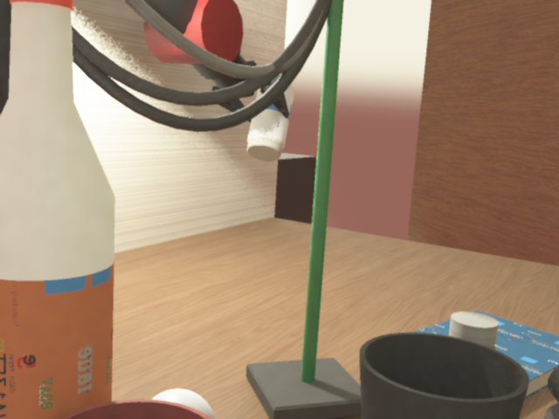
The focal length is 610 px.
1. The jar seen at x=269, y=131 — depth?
1022 millimeters
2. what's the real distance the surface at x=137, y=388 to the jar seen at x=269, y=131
594 millimeters
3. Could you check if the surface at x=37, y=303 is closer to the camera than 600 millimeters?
yes
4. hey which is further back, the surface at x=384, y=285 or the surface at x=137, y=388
the surface at x=384, y=285
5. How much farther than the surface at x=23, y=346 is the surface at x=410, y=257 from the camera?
744 millimeters
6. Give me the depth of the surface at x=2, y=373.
303 millimeters
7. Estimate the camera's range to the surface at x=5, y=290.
295 millimeters
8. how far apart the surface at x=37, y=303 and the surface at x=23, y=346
23 millimeters
